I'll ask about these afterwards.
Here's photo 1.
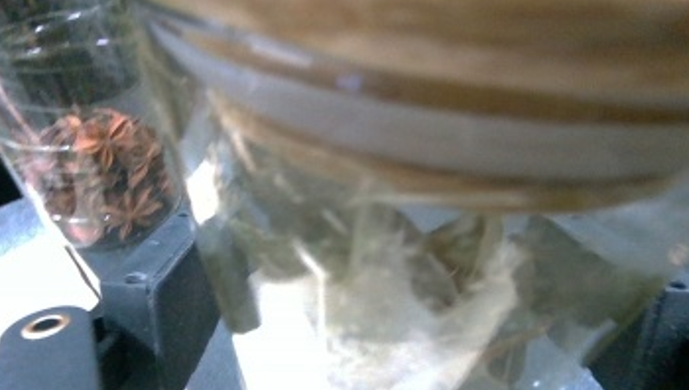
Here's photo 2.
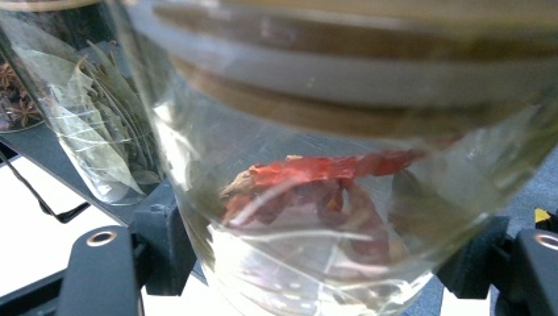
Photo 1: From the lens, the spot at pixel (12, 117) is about 6.2 inches away.
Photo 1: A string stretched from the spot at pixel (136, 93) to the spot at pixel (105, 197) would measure 1.9 inches.
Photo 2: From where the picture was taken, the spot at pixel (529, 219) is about 49.8 inches away.
